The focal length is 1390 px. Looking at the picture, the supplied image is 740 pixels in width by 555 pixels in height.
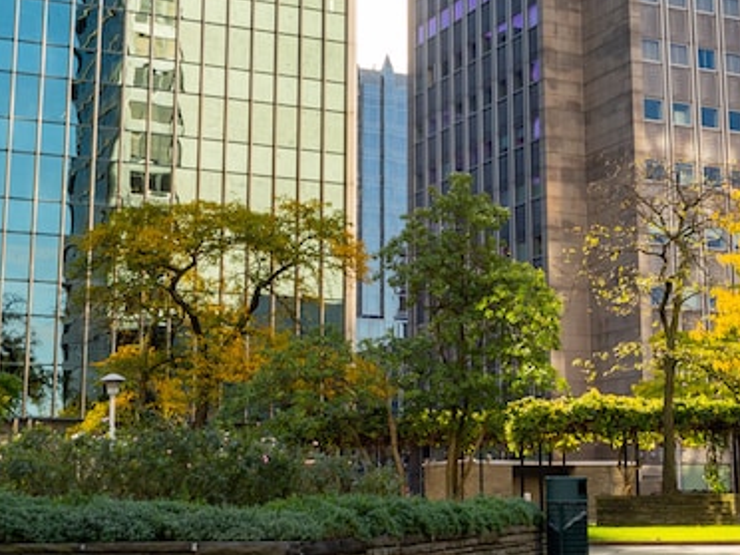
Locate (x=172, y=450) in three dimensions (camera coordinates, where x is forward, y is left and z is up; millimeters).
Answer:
(15506, 2141, -1865)

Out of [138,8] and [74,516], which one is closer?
[74,516]

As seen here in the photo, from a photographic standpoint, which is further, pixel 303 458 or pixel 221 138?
pixel 221 138

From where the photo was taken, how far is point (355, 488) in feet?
57.7

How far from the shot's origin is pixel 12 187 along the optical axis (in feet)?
206

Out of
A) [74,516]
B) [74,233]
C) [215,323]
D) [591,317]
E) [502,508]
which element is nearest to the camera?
[74,516]

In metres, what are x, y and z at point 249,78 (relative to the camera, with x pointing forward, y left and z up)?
(67.52, 5.83, 9.69)

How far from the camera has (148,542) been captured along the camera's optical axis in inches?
487

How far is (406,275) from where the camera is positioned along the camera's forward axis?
113 ft

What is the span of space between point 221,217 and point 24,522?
33437 mm

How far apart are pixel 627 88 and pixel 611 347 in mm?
14660

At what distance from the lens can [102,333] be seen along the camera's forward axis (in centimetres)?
6192

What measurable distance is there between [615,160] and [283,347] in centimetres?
4058

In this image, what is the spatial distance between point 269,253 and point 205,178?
1966 cm

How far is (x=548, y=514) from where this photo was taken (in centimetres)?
2173

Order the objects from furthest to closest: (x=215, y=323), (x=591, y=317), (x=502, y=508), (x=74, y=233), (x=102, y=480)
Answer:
(x=591, y=317) > (x=74, y=233) > (x=215, y=323) > (x=502, y=508) > (x=102, y=480)

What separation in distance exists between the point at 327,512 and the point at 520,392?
80.7 feet

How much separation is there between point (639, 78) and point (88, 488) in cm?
6659

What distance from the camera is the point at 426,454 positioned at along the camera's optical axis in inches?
2630

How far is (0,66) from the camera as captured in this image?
63.7m

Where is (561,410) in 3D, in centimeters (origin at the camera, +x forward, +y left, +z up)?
(4640, -639, -439)

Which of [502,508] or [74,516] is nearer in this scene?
[74,516]

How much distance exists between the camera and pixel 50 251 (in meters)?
63.1
